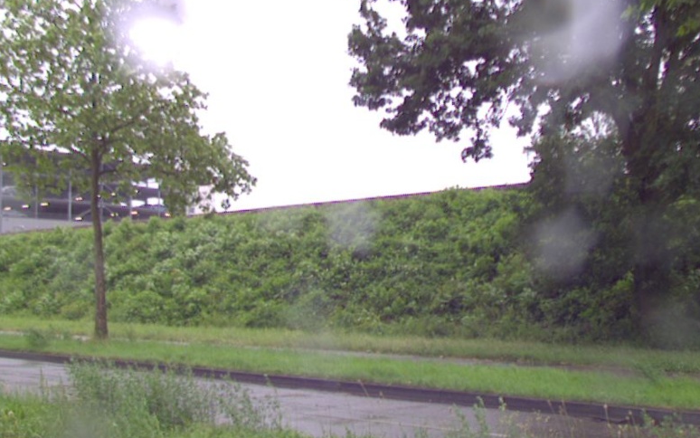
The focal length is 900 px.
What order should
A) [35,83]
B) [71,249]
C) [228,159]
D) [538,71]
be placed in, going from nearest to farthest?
[538,71], [35,83], [228,159], [71,249]

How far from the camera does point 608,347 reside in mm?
24452

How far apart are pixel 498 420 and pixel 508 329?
16.1 metres

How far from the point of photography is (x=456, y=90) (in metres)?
27.1

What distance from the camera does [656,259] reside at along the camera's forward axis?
24.5m

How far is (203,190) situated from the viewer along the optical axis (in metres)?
25.6

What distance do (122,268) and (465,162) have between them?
2720cm

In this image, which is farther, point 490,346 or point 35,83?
point 490,346

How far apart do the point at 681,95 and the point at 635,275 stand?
9497mm

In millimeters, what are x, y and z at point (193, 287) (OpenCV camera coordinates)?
(-7007, 2966, 40089)

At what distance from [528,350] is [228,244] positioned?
2166 centimetres

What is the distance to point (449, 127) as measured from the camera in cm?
2624

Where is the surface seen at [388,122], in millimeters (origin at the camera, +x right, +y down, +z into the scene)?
(1040, -2562, 24989)

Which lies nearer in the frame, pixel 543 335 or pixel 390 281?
pixel 543 335

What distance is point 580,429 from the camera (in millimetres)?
12396

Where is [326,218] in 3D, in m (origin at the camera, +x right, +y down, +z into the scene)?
(-1.09, 0.02, 40.36)

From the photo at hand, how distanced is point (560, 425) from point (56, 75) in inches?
634

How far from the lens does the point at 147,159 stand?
21.6 m

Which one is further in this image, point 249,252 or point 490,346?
point 249,252

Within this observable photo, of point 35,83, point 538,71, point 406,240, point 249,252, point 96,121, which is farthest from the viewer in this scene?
point 249,252

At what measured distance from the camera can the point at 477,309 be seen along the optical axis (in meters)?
29.7

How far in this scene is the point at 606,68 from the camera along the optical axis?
20.9 m

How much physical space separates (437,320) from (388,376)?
14.9m
